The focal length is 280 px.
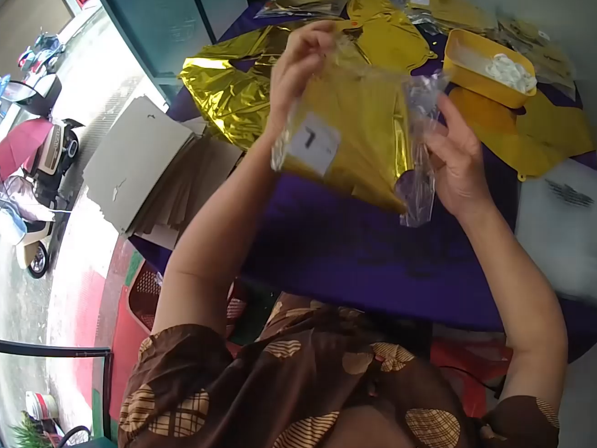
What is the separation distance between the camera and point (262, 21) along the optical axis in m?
0.560

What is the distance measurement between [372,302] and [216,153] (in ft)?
1.052

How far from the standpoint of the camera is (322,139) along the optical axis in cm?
22.7

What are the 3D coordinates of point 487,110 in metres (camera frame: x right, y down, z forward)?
(0.335, -0.206, 0.388)

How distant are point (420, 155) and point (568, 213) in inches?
12.04

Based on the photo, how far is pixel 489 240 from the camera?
263 mm

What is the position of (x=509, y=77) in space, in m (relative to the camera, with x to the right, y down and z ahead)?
(0.369, -0.266, 0.342)

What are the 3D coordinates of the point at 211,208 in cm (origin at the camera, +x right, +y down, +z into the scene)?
(-9.8, -1.6, 30.3)

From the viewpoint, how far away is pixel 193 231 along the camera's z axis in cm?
29.8

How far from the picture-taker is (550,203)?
30.5 centimetres

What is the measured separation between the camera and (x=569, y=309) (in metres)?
0.262

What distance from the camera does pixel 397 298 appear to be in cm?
34.9

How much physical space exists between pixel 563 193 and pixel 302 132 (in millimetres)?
441

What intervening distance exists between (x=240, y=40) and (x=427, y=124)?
0.505 metres

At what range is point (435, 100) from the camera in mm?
279

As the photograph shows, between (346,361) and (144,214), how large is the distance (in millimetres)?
319

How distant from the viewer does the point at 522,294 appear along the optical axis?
0.765 ft
